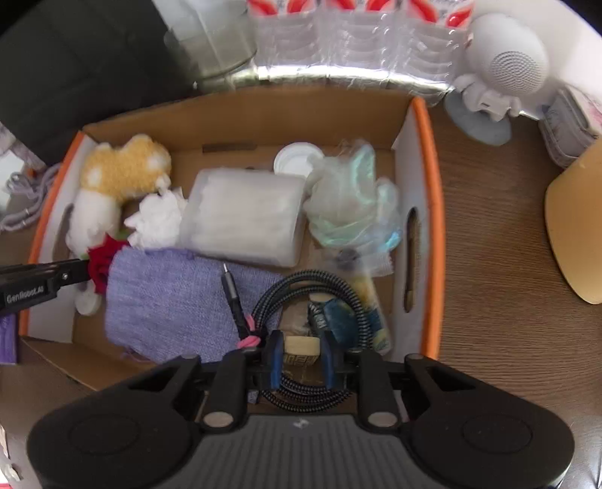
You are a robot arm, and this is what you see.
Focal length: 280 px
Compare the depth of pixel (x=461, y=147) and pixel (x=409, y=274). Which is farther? pixel (x=461, y=147)
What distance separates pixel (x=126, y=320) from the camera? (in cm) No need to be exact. 19
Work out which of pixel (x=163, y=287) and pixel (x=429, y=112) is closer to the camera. pixel (x=163, y=287)
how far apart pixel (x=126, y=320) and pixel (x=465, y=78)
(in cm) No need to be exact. 37
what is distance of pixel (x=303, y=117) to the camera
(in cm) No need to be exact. 20
